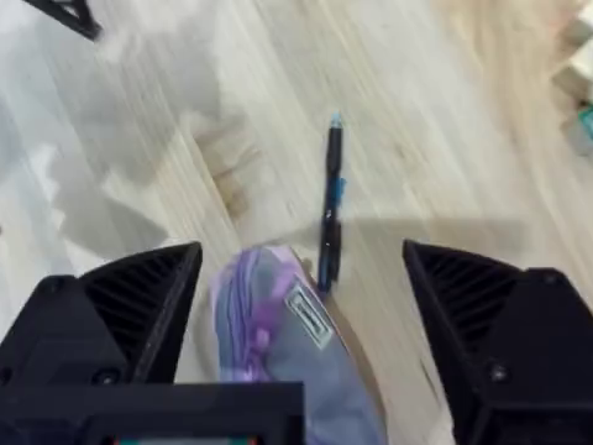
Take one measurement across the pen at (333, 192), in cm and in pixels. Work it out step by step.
Physical size: about 14.4 cm
Edges: (326, 296), (339, 114)
Apparent size = sqrt((339 - 326)^2 + (296 - 114)^2) = 182 px
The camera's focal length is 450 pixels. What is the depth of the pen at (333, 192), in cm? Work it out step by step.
Depth = focal length * physical size / apparent size = 450 * 14.4 / 182 = 35.6 cm
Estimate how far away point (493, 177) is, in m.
0.35
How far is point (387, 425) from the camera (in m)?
0.35
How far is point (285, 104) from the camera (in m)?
0.37
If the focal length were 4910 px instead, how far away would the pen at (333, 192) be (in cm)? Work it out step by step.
Depth = focal length * physical size / apparent size = 4910 * 14.4 / 182 = 388.5 cm
